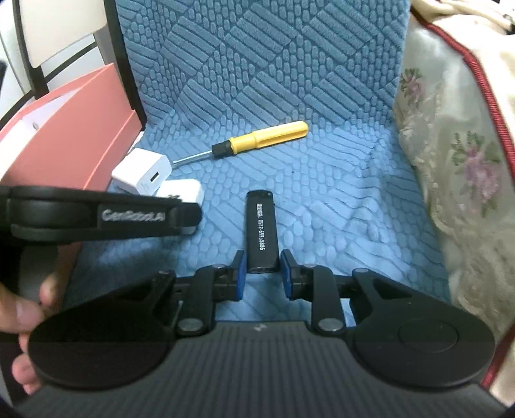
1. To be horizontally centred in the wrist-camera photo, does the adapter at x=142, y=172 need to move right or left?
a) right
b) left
a)
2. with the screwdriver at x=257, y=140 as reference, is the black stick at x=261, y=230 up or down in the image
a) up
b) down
b)
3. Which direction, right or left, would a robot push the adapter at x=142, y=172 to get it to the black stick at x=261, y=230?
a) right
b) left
a)
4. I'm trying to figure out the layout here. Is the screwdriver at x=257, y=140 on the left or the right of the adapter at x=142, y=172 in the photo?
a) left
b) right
b)
